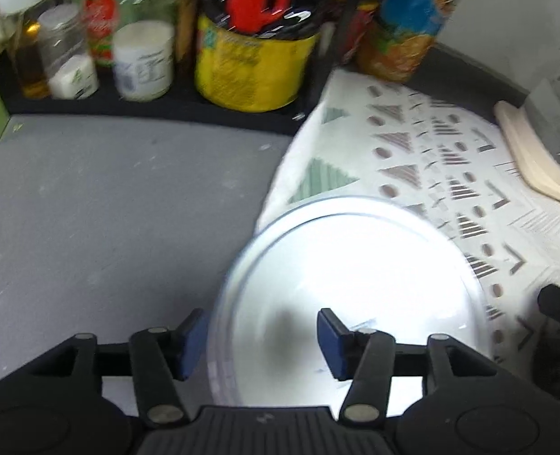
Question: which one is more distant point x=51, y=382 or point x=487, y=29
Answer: point x=487, y=29

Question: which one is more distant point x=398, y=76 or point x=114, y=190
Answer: point x=398, y=76

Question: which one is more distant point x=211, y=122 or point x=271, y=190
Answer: point x=211, y=122

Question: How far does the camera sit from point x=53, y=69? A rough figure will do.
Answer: about 22 cm

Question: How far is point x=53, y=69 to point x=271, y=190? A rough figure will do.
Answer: about 23 cm

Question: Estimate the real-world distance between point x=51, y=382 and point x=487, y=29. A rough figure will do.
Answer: about 58 cm

